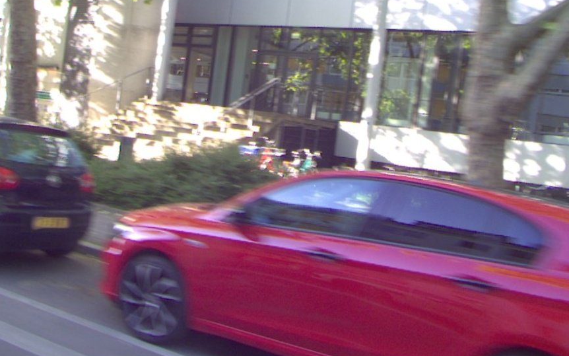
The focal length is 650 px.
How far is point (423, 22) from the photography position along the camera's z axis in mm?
21098

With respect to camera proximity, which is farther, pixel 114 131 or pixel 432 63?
pixel 432 63

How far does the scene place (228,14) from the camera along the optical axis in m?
24.6

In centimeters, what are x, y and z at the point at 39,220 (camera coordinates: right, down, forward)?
(-239, 40, 626)

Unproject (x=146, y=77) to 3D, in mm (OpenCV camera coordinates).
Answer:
(-4683, -3276, 21657)

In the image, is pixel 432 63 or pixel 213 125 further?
pixel 432 63

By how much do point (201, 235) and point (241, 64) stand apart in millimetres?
21376

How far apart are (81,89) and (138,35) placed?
2.65 metres

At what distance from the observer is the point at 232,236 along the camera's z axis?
15.0 ft

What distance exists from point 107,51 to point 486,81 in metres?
15.6

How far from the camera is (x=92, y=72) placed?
2139 cm

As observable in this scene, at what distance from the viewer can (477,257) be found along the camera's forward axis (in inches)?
157

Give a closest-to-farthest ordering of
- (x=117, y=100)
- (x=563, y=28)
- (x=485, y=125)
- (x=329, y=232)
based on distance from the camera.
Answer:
(x=329, y=232) < (x=563, y=28) < (x=485, y=125) < (x=117, y=100)

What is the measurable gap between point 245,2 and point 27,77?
43.7ft

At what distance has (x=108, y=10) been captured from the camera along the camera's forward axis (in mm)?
21148

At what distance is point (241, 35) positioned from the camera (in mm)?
25402

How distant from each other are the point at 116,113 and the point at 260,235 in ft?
58.5

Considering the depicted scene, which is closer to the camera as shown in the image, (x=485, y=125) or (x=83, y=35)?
(x=485, y=125)

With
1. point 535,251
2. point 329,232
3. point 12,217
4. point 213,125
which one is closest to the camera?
point 535,251

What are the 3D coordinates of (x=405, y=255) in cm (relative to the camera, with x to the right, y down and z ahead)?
(73, 45, 405)

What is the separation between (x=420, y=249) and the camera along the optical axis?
4.10 m

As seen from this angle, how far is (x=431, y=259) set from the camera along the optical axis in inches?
156

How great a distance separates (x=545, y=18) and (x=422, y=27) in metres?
13.1
